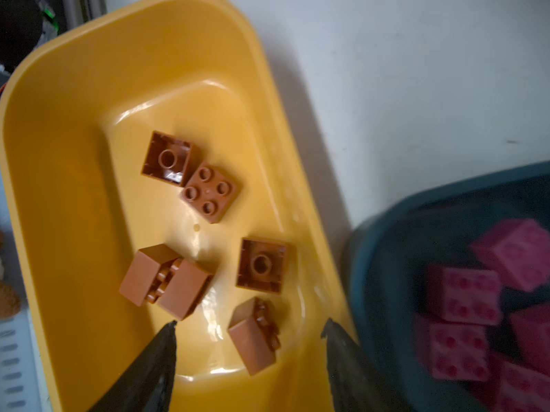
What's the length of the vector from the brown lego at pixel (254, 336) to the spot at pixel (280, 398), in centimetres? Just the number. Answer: 4.9
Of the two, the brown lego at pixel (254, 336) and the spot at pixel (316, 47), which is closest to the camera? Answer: brown lego at pixel (254, 336)
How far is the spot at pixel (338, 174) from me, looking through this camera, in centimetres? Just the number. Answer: 18.6
